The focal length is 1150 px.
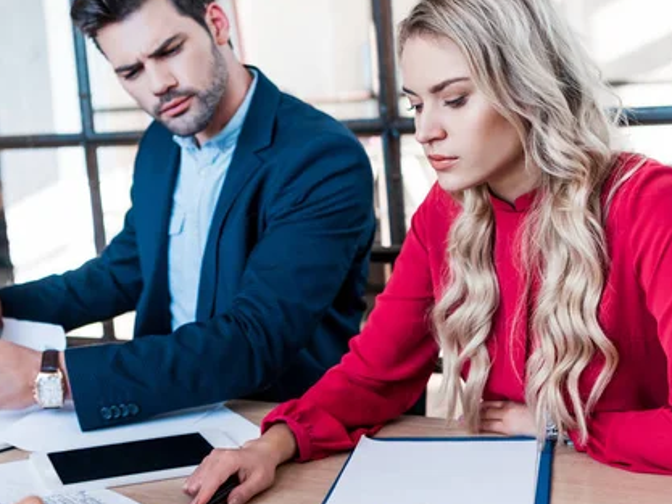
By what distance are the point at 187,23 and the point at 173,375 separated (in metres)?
0.79

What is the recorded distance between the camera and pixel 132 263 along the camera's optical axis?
2.60 metres

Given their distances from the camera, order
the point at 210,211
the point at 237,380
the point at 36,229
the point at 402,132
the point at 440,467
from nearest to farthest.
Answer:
1. the point at 440,467
2. the point at 237,380
3. the point at 210,211
4. the point at 402,132
5. the point at 36,229

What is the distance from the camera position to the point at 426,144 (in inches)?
65.4

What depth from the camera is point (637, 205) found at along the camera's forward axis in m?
1.60

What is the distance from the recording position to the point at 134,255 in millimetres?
2585

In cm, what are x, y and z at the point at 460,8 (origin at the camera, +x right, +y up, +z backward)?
(18, 34, -164)

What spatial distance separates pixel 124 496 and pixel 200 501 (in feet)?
0.40

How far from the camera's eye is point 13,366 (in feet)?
5.92

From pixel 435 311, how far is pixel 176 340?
0.44 m

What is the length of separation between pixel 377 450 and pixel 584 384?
12.2 inches

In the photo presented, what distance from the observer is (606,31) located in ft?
8.36

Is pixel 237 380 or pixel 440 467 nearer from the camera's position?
pixel 440 467

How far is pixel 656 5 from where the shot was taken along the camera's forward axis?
2.49 m

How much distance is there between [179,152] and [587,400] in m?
1.13

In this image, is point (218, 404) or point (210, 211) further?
point (210, 211)

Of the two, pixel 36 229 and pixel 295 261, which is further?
pixel 36 229

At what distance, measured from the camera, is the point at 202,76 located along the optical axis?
2249 mm

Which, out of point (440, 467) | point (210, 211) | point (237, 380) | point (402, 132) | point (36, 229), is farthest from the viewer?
point (36, 229)

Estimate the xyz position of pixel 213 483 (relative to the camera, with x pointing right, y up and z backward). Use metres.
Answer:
(-0.15, -0.29, -1.44)

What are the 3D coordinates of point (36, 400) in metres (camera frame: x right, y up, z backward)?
(-0.48, -0.24, -1.81)

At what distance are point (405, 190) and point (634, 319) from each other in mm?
1286

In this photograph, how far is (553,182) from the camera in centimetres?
167
